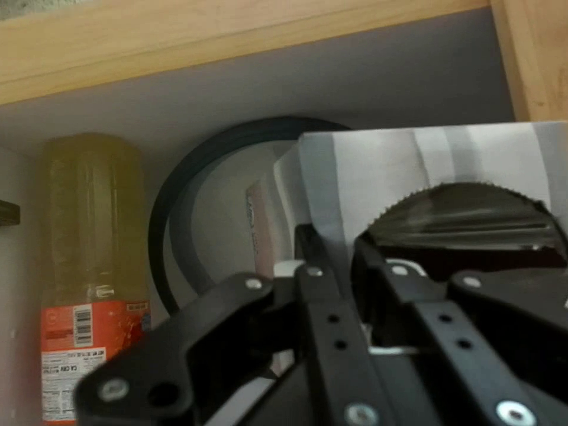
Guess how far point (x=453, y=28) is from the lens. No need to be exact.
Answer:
0.28 m
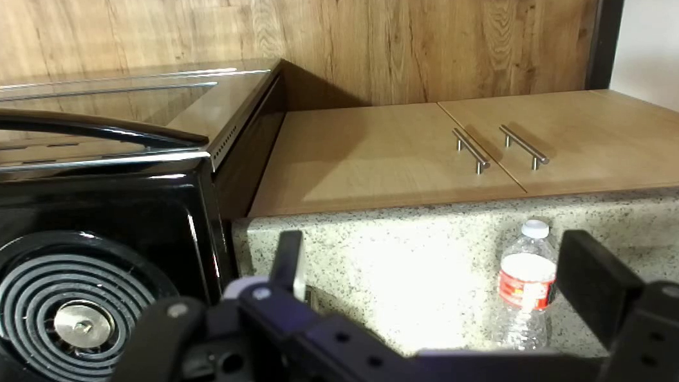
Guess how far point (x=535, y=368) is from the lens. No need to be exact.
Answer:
0.09 m
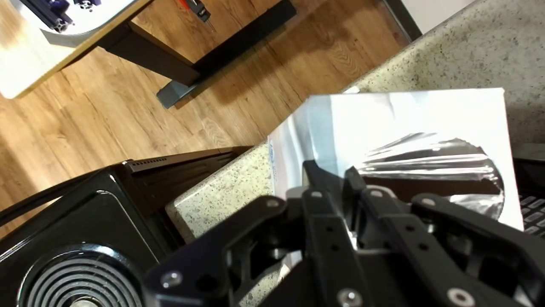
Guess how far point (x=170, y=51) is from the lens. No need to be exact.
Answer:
0.96 m
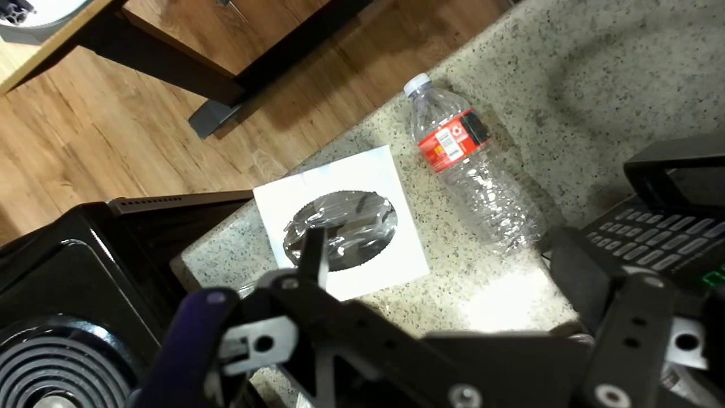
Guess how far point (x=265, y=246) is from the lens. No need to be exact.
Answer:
0.49 m
